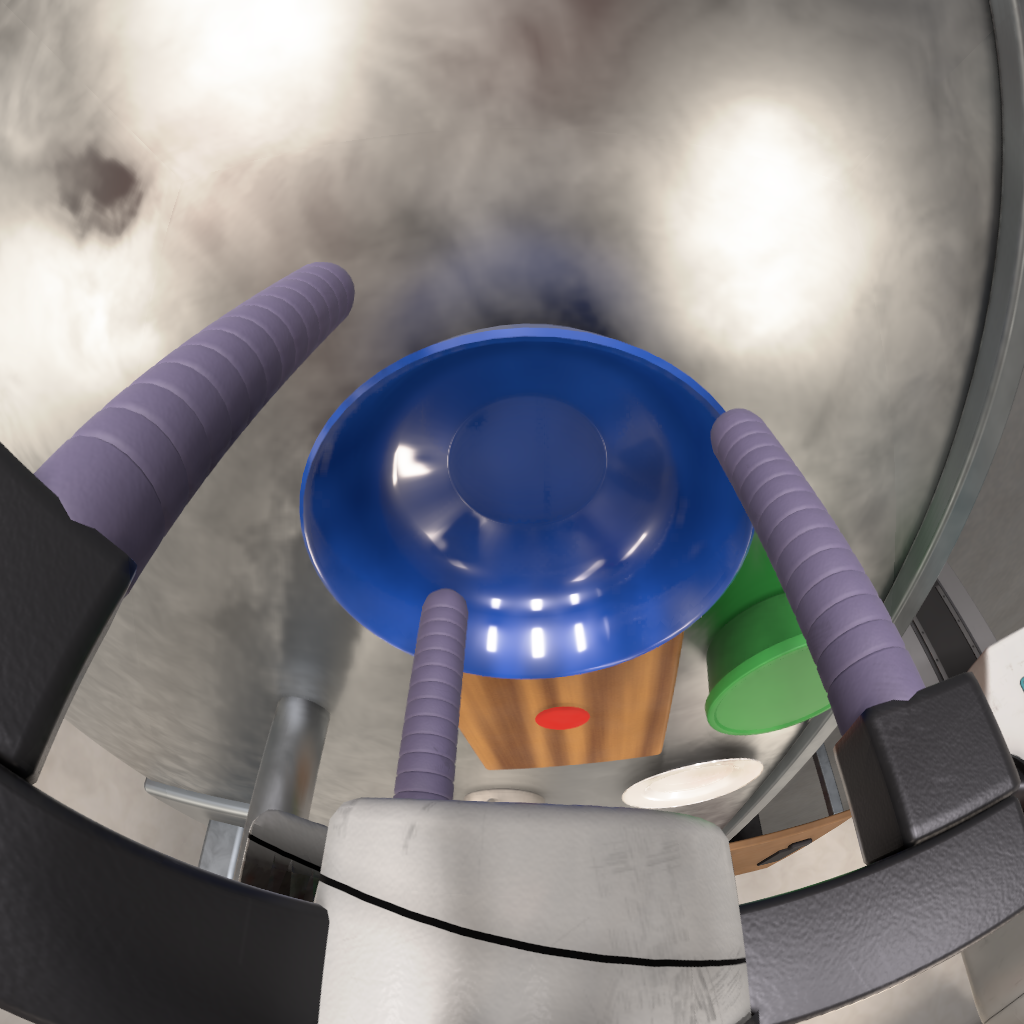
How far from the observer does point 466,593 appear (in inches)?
9.61

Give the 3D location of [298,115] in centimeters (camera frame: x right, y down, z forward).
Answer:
(-7.8, -14.6, 12.6)

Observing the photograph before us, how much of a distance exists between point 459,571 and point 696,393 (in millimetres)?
152

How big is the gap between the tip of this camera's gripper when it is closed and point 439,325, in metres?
0.078

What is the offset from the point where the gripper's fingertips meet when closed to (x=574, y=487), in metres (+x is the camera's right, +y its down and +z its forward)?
(0.031, 0.006, 0.088)

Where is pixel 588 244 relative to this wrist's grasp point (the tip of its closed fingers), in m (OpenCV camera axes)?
(0.031, -0.083, 0.023)

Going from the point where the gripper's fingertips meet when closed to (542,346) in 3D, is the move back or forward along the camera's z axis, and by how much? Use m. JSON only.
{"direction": "forward", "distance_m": 0.028}

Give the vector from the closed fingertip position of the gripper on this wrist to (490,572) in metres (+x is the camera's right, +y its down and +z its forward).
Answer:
(-0.009, 0.048, 0.108)

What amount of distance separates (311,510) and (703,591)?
0.526 feet

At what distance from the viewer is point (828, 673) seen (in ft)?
0.223

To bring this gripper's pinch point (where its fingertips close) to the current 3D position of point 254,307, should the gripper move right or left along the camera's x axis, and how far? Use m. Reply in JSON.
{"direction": "left", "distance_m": 0.041}

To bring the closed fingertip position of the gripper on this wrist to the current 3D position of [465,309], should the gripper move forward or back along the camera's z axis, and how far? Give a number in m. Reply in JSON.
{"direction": "forward", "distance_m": 0.040}

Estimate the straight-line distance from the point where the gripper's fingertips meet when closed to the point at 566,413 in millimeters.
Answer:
72

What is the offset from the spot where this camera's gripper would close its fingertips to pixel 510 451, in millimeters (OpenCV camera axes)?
(1, -10, 75)

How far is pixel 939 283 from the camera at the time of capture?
152 mm

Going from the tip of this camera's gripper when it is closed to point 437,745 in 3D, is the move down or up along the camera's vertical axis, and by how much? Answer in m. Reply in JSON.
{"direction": "down", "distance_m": 0.083}

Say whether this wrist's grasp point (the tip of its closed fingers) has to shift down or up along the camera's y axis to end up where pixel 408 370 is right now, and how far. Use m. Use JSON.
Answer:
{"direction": "up", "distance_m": 0.023}

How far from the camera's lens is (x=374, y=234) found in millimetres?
159

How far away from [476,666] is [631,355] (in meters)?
0.163

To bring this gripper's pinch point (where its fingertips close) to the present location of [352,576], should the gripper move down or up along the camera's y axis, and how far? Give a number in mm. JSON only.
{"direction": "down", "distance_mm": 45}
